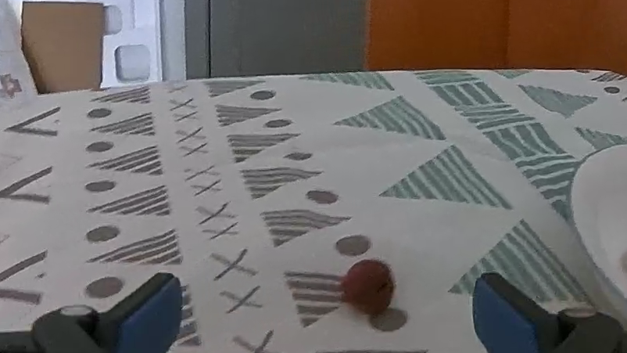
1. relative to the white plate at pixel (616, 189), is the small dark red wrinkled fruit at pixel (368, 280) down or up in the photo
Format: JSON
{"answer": "down"}
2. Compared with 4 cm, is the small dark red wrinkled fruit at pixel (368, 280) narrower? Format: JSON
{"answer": true}
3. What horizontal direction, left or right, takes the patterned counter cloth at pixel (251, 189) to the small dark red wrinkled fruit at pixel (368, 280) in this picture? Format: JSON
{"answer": "right"}
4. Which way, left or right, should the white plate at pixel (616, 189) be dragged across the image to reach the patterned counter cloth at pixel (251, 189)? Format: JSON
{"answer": "left"}
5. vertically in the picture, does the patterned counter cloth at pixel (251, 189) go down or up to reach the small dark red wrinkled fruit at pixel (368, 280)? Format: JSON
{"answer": "down"}
